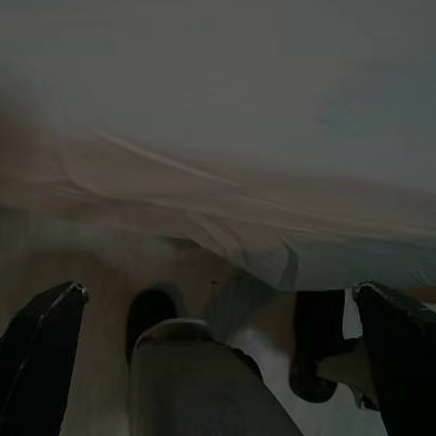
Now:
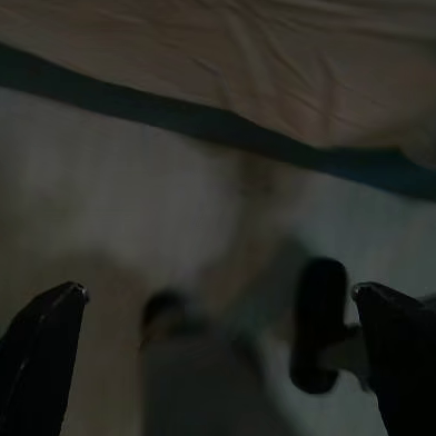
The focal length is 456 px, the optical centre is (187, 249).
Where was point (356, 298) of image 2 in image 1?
on the gripper
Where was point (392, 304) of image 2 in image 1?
on the gripper
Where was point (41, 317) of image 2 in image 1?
on the gripper
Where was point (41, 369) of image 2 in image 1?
on the gripper
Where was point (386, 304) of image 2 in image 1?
on the gripper
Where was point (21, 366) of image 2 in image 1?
on the gripper
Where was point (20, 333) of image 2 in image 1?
on the gripper
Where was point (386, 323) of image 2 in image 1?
on the gripper
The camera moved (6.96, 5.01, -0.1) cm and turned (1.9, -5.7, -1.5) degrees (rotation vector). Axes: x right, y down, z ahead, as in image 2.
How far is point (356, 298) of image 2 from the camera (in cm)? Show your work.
In image 1: it moves with the camera, so can't triangulate
Estimated depth ≈ 11.7 cm
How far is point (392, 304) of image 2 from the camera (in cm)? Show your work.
In image 1: it moves with the camera, so can't triangulate
Estimated depth ≈ 9.7 cm
